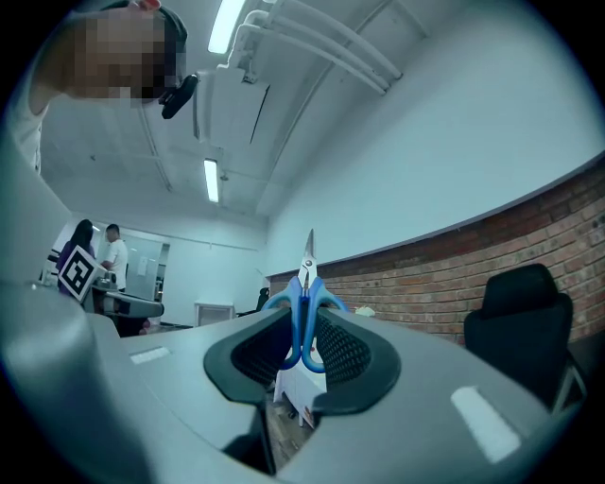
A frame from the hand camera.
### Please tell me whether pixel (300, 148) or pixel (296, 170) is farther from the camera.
Pixel (296, 170)

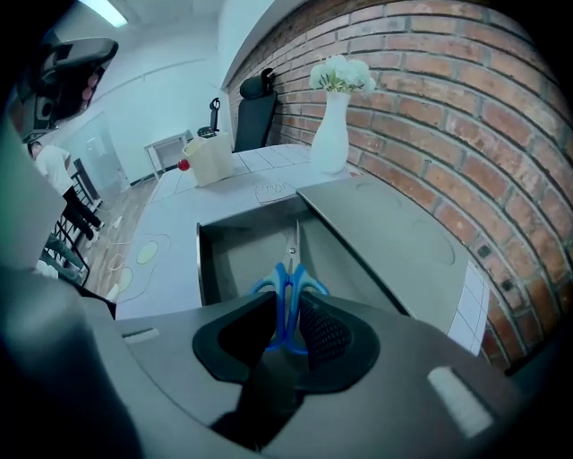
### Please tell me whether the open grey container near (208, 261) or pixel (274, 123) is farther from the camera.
Pixel (274, 123)

